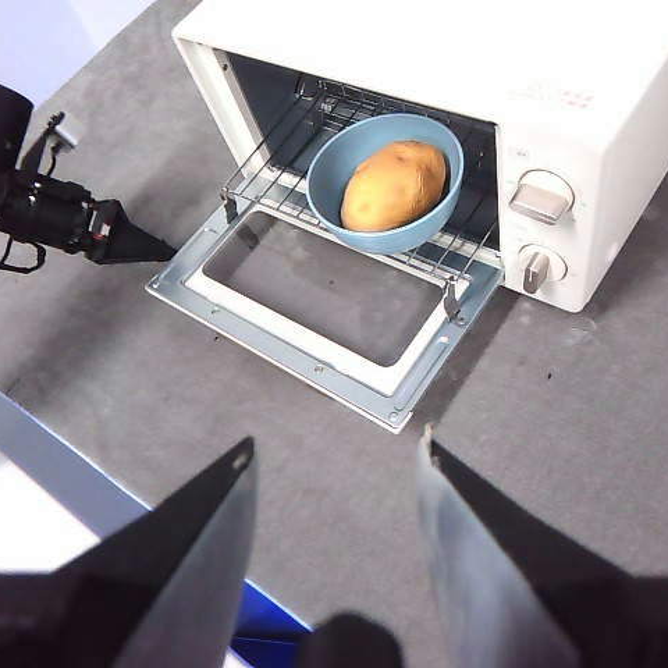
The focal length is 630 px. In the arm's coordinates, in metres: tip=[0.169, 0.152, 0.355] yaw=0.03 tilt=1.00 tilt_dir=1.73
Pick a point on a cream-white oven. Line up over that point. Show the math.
Cream-white oven: pixel (579, 82)
Going straight down, the gripper lands: below the image
Offset right in the image ~ 0.120 m
Offset up in the image ~ 0.278 m
Image right, in the arm's axes = (cos(yaw), sin(yaw)) = (cos(0.03), sin(0.03)) = (1.000, 0.030)
Image up, in the arm's axes = (-sin(yaw), cos(yaw)) = (-0.030, 1.000)
Move = offset right * image right + offset up * image up = 0.120 * (1.000, 0.030) + 0.278 * (-0.030, 1.000) = (0.112, 0.282) m
Goal = tip + move = (0.169, 0.152) + (0.112, 0.282) = (0.281, 0.434) m
Length of the move = sqrt(0.112**2 + 0.282**2) = 0.303 m
Already lined up (within 0.02 m)? 0.303 >= 0.02, so no
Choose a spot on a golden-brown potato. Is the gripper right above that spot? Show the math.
Golden-brown potato: pixel (395, 185)
Going straight down, the gripper lands: below the image
Offset right in the image ~ 0.005 m
Offset up in the image ~ 0.298 m
Image right, in the arm's axes = (cos(yaw), sin(yaw)) = (cos(0.03), sin(0.03)) = (1.000, 0.030)
Image up, in the arm's axes = (-sin(yaw), cos(yaw)) = (-0.030, 1.000)
Move = offset right * image right + offset up * image up = 0.005 * (1.000, 0.030) + 0.298 * (-0.030, 1.000) = (-0.004, 0.298) m
Goal = tip + move = (0.169, 0.152) + (-0.004, 0.298) = (0.165, 0.450) m
Length of the move = sqrt((-0.004)**2 + 0.298**2) = 0.298 m
Lined up (within 0.02 m)? 0.298 >= 0.02, so no
